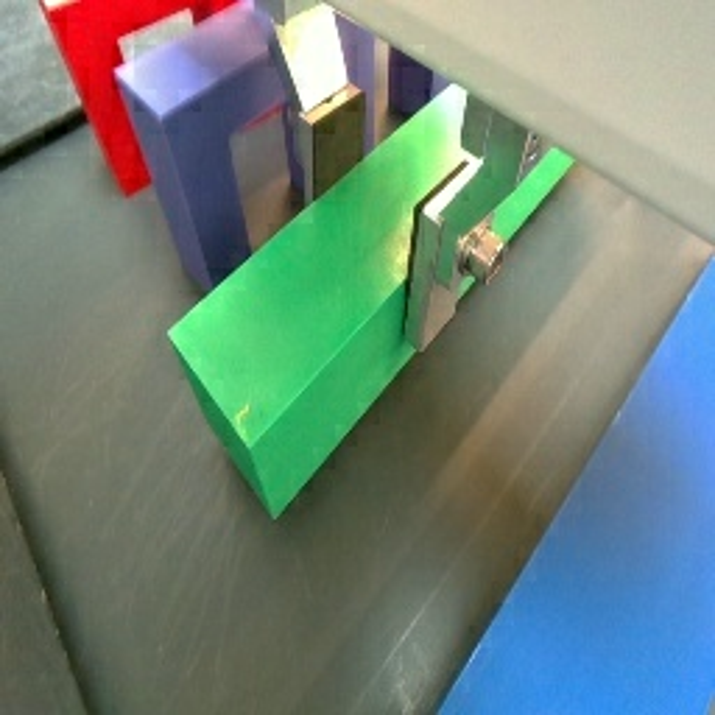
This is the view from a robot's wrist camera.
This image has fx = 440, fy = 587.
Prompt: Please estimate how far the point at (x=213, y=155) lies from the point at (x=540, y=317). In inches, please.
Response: 5.3

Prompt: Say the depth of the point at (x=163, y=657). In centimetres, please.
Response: 12.5

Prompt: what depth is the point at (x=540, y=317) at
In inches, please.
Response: 7.0

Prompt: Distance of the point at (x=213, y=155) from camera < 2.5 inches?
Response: no

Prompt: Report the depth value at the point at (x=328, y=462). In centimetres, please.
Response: 14.6

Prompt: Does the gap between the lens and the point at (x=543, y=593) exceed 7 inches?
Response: no

